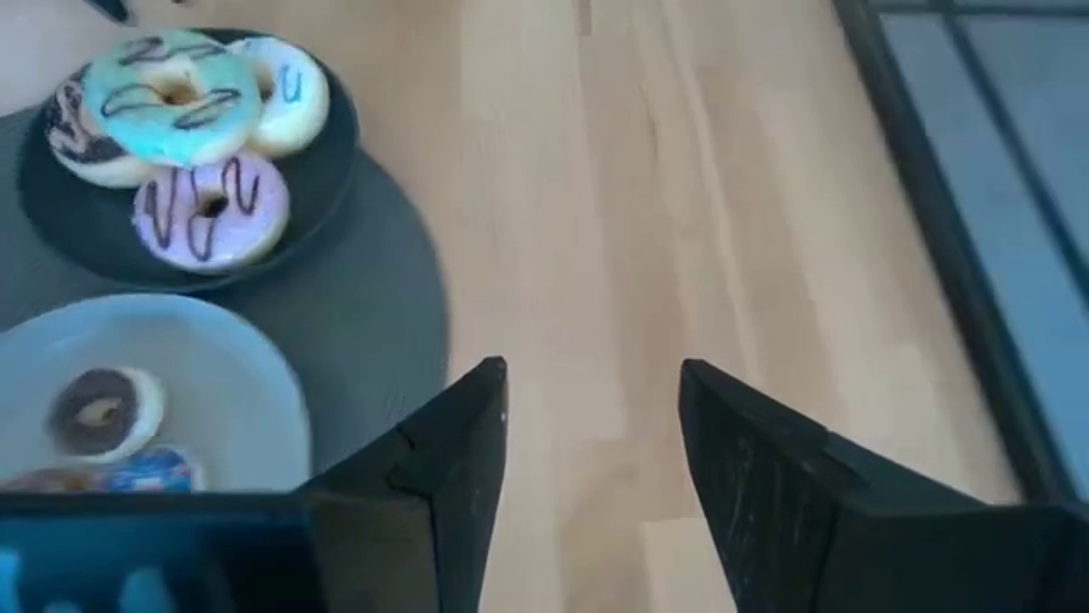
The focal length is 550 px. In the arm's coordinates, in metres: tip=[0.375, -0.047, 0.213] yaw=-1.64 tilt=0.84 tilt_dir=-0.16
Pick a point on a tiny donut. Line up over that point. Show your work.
Tiny donut: at (210, 210)
Going straight down, the gripper lands at: (523, 518)
Offset right in the image ≈ -0.191 m
Offset up in the image ≈ 0.163 m
Image right, in the arm's axes = (cos(yaw), sin(yaw)) = (cos(-1.64), sin(-1.64)) = (-0.069, -0.998)
Image up, in the arm's axes = (-sin(yaw), cos(yaw)) = (0.998, -0.069)
Move = offset right · image right + offset up · image up = -0.191 · (-0.069, -0.998) + 0.163 · (0.998, -0.069) = (0.176, 0.179) m
New position = tip + move = (0.375, -0.047) + (0.176, 0.179) = (0.551, 0.132) m
Length of the move = √(0.176² + 0.179²) = 0.251 m
Lined up to begin with (within 0.02 m)? 0.251 ≥ 0.02, so no
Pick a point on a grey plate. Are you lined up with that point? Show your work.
Grey plate: at (235, 419)
Going straight down, the gripper lands at: (523, 518)
Offset right in the image ≈ -0.161 m
Offset up in the image ≈ 0.048 m
Image right, in the arm's axes = (cos(yaw), sin(yaw)) = (cos(-1.64), sin(-1.64)) = (-0.069, -0.998)
Image up, in the arm's axes = (-sin(yaw), cos(yaw)) = (0.998, -0.069)
Move = offset right · image right + offset up · image up = -0.161 · (-0.069, -0.998) + 0.048 · (0.998, -0.069) = (0.059, 0.157) m
New position = tip + move = (0.375, -0.047) + (0.059, 0.157) = (0.434, 0.110) m
Length of the move = √(0.059² + 0.157²) = 0.168 m
Lined up (within 0.02 m)? 0.168 ≥ 0.02, so no
